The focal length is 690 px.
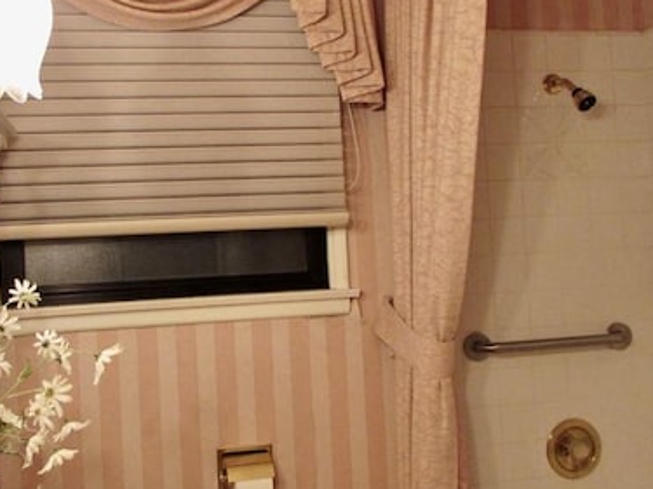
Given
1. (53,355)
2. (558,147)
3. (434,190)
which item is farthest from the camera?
(558,147)

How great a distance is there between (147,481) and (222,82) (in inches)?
43.6

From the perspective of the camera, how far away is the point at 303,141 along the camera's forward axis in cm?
192

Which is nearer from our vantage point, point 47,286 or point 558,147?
point 47,286

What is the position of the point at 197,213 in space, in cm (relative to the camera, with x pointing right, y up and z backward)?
(-35, 9, -184)

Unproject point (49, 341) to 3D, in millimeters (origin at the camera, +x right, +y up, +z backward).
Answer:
(-476, -168, -1144)

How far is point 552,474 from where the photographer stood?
2.18 metres

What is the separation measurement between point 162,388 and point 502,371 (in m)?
1.01

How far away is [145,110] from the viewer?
182 cm

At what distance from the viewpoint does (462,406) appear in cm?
210

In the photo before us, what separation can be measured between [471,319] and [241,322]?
697 millimetres

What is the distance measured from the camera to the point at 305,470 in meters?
1.96

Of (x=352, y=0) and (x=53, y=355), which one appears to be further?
(x=352, y=0)

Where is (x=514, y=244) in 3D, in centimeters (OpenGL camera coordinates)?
(56, 0, -216)

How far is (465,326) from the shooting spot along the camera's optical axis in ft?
6.92

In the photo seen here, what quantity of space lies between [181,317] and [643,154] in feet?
5.02

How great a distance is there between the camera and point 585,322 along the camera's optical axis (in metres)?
2.22

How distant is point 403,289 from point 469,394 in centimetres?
46

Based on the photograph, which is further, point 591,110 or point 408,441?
point 591,110

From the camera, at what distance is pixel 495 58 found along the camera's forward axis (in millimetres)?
2129

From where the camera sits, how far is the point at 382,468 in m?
2.02

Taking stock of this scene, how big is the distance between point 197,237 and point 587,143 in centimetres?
125

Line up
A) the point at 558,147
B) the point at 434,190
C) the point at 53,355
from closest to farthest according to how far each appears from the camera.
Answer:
the point at 53,355 < the point at 434,190 < the point at 558,147
